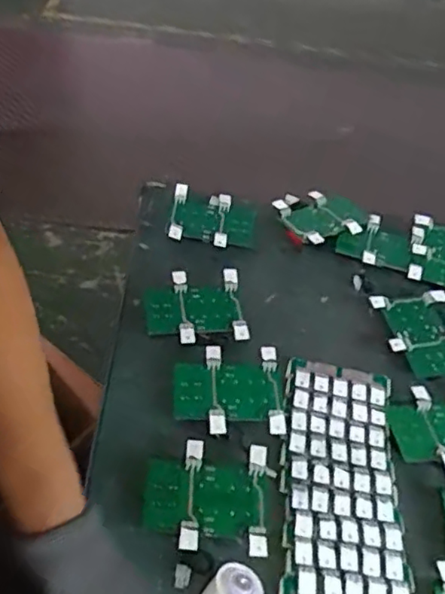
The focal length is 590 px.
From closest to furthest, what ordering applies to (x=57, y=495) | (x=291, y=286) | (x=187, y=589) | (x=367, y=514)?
1. (x=57, y=495)
2. (x=187, y=589)
3. (x=367, y=514)
4. (x=291, y=286)

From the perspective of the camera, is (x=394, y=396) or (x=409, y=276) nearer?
(x=394, y=396)

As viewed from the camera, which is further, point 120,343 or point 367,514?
point 120,343

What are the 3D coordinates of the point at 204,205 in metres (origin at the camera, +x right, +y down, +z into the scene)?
(-0.027, -0.137, 0.886)

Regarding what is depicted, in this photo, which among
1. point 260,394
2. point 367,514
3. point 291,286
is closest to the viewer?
point 367,514

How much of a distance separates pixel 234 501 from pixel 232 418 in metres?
0.094

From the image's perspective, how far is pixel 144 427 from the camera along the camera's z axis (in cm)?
68.1

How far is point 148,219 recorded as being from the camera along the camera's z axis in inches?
35.30

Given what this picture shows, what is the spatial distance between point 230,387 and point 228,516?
5.82 inches

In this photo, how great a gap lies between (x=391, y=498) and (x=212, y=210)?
1.521ft

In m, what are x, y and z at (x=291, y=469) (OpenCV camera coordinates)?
(0.074, 0.184, 0.632)

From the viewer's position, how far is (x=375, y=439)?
670 millimetres

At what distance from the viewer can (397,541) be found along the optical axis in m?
0.596

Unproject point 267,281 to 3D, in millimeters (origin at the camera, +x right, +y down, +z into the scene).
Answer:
(62, -22, 816)

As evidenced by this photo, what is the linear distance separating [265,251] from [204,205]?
116mm

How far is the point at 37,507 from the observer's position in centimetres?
37.5

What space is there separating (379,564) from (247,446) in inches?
6.72

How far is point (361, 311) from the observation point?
0.808m

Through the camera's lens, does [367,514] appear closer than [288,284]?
Yes

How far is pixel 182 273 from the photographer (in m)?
0.761

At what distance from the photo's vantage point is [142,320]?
29.13 inches

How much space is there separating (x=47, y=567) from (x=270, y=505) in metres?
0.309

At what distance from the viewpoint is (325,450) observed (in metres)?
0.651
